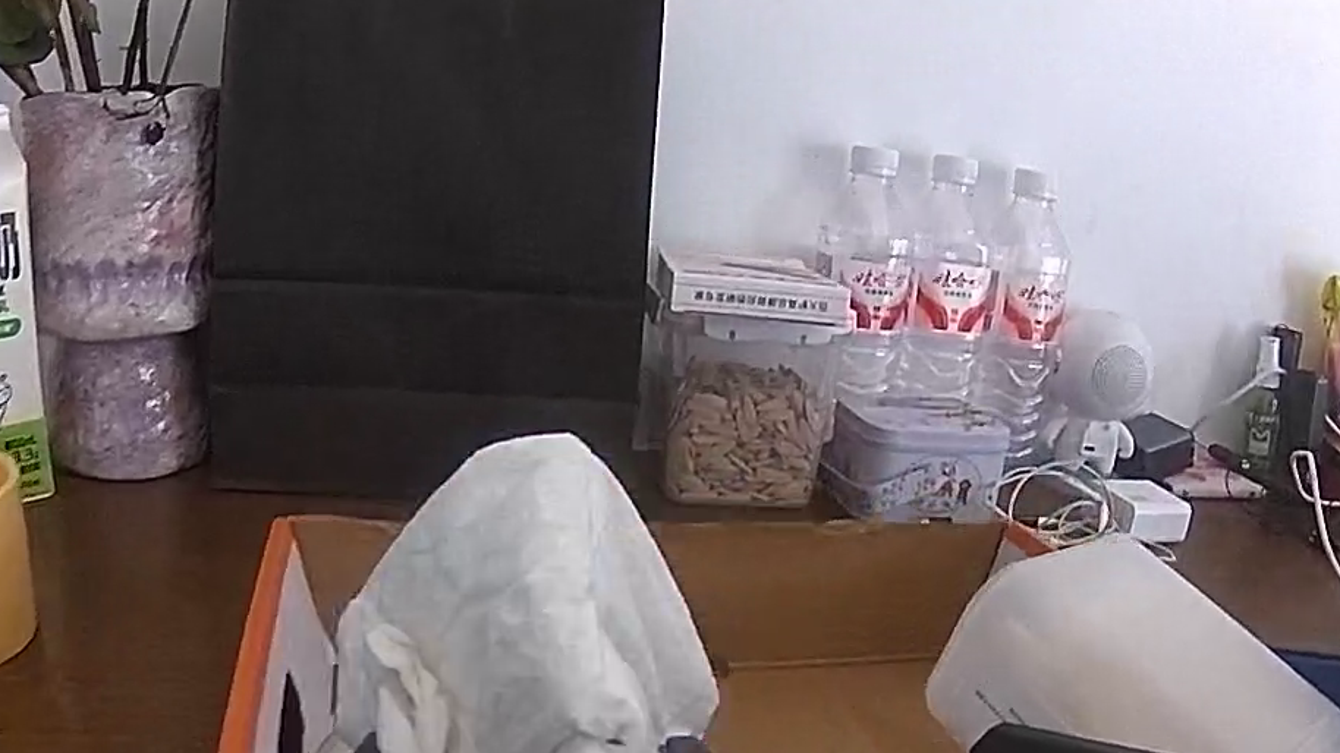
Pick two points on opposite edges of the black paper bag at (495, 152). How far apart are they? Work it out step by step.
True span ≈ 24.9 cm
Opposite edges: (218, 133), (653, 163)
Span in pixels = √((653 − 218)² + (163 − 133)²) = 436 px
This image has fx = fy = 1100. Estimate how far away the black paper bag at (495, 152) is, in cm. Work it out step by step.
Depth = focal length × true span / span in pixels = 1100 × 24.9 / 436 = 62.8 cm
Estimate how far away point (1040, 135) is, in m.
0.709
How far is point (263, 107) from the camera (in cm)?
58.3
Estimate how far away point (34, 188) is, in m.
0.575
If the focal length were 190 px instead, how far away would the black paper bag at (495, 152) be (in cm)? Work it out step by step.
Depth = focal length × true span / span in pixels = 190 × 24.9 / 436 = 10.9 cm
